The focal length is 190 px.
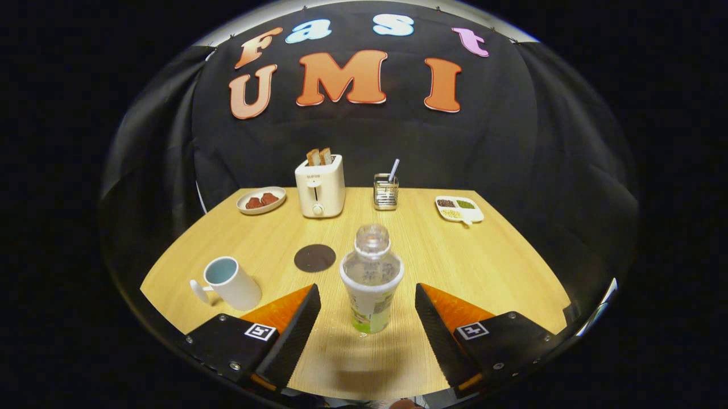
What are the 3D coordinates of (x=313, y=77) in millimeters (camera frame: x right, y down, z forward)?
(-218, -603, 518)

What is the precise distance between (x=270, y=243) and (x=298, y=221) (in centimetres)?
11.8

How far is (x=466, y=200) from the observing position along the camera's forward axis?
57.3 cm

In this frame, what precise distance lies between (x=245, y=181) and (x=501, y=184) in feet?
4.03

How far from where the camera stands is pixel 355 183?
736mm

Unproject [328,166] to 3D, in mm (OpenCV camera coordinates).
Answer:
(-107, -135, 466)

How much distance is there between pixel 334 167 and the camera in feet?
1.53

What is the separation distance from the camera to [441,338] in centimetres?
7.3

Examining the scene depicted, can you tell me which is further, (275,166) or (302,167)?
(275,166)

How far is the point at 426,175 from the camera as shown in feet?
2.31

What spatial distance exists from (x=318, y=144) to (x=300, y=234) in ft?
1.44

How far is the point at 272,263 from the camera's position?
0.34 m

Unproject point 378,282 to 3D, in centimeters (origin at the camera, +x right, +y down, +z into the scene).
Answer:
(0.7, 6.5, 13.9)

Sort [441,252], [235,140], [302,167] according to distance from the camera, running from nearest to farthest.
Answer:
[441,252], [302,167], [235,140]

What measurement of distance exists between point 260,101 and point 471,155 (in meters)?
0.94

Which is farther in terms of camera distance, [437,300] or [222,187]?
[222,187]

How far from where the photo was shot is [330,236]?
0.44 metres

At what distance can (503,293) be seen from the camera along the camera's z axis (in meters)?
0.25

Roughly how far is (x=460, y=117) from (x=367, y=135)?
0.38m

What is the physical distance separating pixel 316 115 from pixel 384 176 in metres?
0.39

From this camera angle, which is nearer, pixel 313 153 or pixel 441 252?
pixel 441 252

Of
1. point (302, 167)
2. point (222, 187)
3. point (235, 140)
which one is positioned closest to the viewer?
point (302, 167)

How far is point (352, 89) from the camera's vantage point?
545mm
